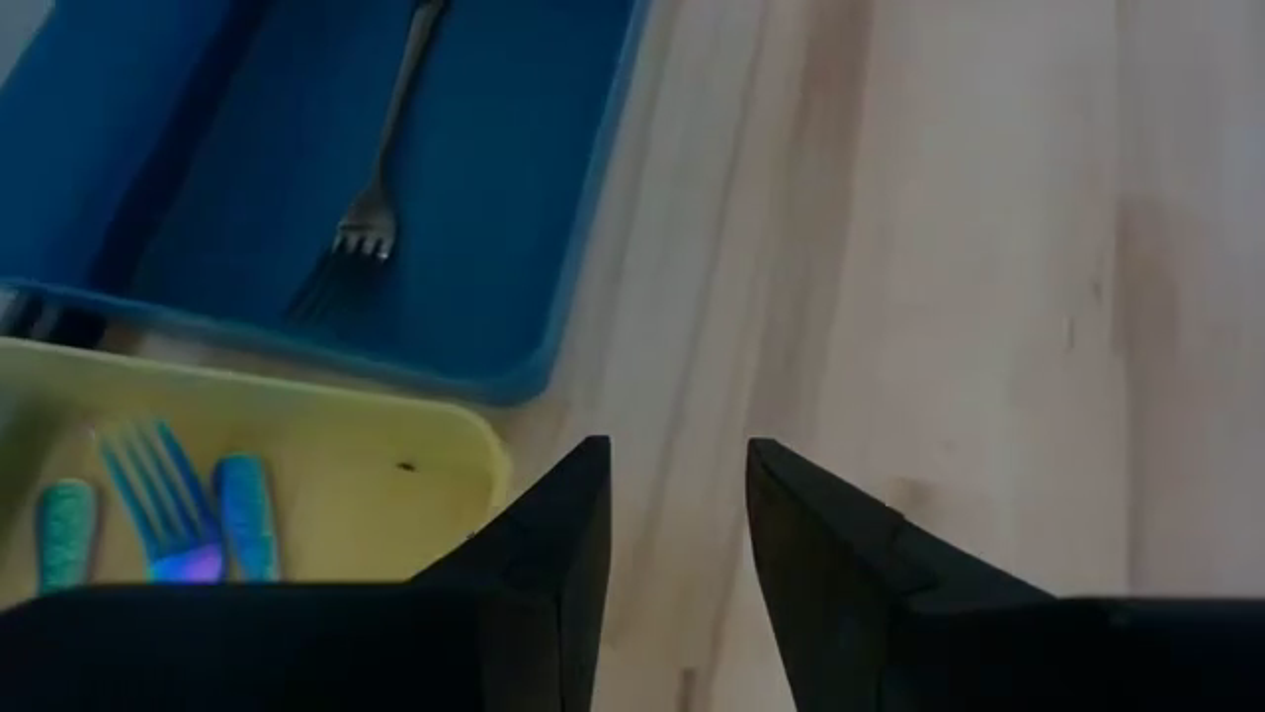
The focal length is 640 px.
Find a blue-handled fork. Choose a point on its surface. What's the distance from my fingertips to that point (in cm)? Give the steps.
Where the fingertips would meet: at (696, 474), depth ≈ 11.0 cm
Blue-handled fork: at (143, 453), depth ≈ 22.3 cm
Forward = object depth − fingertip depth = 22.3 − 11.0 = 11.3 cm
Right of the fingertips ≈ -18.4 cm
Down from the fingertips ≈ 1.3 cm
Distance = √(forward² + right² + down²) = √(11.3² + (-18.4)² + 1.3²) = 21.6 cm
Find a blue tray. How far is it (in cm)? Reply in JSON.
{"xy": [194, 107], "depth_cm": 25.9}
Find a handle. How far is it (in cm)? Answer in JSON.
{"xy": [423, 30], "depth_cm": 28.0}
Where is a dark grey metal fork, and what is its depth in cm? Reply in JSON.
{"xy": [366, 236], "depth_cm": 24.8}
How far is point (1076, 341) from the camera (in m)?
0.246
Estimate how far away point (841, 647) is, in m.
0.072
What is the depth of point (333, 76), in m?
0.275
